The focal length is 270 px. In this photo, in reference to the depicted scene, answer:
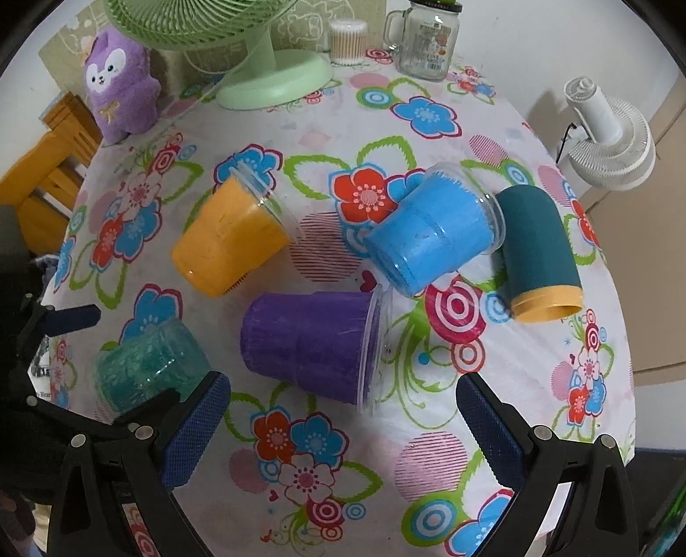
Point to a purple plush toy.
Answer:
[122, 87]

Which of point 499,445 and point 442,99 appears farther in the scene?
point 442,99

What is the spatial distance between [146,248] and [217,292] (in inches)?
5.02

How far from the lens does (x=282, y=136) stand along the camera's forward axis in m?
0.27

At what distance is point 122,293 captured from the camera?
0.21m

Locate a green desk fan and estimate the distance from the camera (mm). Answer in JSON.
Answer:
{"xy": [274, 78], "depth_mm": 290}

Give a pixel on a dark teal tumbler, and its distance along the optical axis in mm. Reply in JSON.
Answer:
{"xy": [539, 250], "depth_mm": 162}

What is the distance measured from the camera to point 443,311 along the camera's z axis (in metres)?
0.20

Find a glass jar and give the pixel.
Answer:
(428, 43)

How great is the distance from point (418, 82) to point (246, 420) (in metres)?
0.46

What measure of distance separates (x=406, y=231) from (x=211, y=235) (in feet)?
0.41

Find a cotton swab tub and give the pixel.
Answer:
(347, 40)

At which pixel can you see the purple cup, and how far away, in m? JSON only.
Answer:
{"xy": [313, 343], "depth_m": 0.130}

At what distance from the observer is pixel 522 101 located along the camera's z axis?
1.590ft

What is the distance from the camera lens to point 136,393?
4.88 inches

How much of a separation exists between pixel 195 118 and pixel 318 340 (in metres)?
0.37

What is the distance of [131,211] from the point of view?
9.72 inches

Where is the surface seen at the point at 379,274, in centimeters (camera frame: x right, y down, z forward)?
(2.9, -0.3, 21.2)

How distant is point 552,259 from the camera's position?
0.510 ft

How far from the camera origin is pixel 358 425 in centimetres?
17.3

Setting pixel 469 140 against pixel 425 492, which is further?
pixel 469 140

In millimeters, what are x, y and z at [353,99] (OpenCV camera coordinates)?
(13, -229, 294)

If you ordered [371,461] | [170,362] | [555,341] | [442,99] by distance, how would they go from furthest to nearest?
[442,99] → [555,341] → [371,461] → [170,362]
